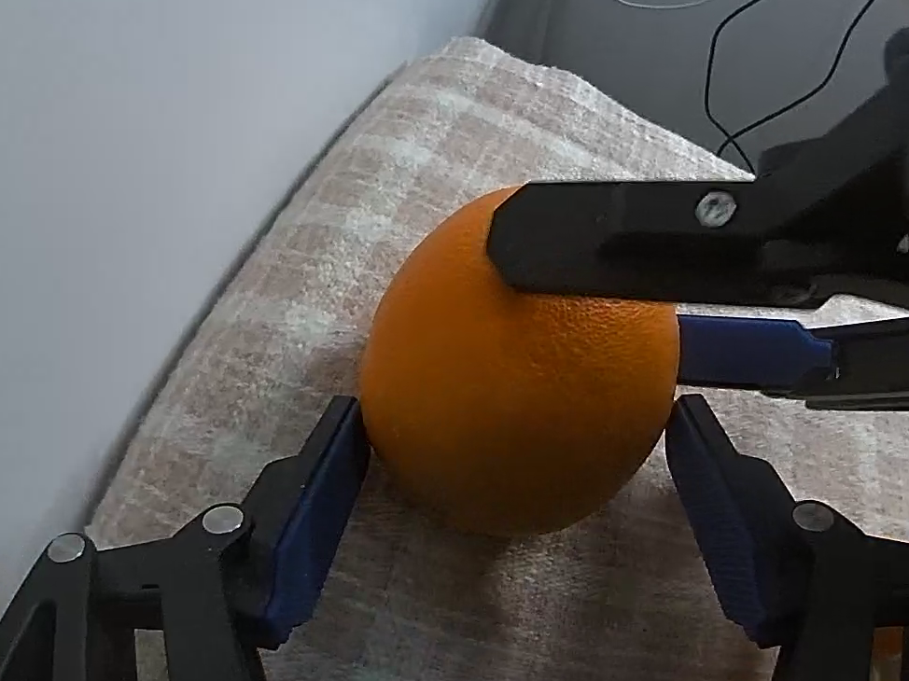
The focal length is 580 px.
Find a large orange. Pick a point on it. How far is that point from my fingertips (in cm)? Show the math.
Where the fingertips would meet: at (520, 406), depth ≈ 13.1 cm
Large orange: at (518, 383), depth ≈ 9.3 cm
Forward = object depth - fingertip depth = 9.3 - 13.1 = -3.8 cm
Right of the fingertips ≈ 0.0 cm
Down from the fingertips ≈ -1.4 cm
Total distance = sqrt(forward^2 + right^2 + down^2) = sqrt((-3.8)^2 + 0.0^2 + (-1.4)^2) = 4.0 cm
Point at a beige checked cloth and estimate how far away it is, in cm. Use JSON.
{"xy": [532, 663], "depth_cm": 10.2}
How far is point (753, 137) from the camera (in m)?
0.525
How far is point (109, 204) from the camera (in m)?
0.087
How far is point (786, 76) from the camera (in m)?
0.474
